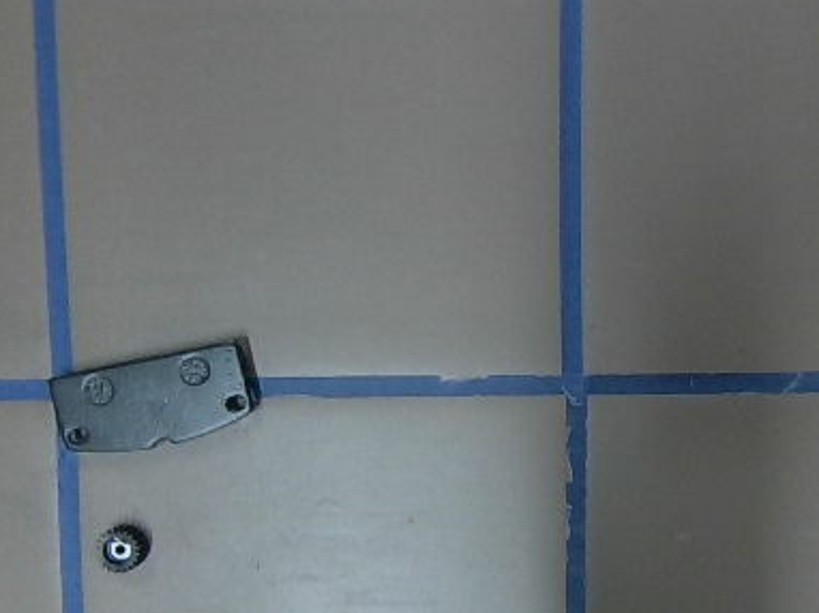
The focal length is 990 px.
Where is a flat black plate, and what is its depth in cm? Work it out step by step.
Location: (157, 393)
Edges: (56, 422), (257, 379)
Apparent span = √((257 - 56)² + (422 - 379)²) = 206 px
Actual span ≈ 9.3 cm
Distance from the camera = focal length × actual span / apparent span = 990 × 9.3 / 206 = 44.7 cm
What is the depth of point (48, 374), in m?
0.465
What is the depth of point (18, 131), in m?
0.454
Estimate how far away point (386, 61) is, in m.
0.454
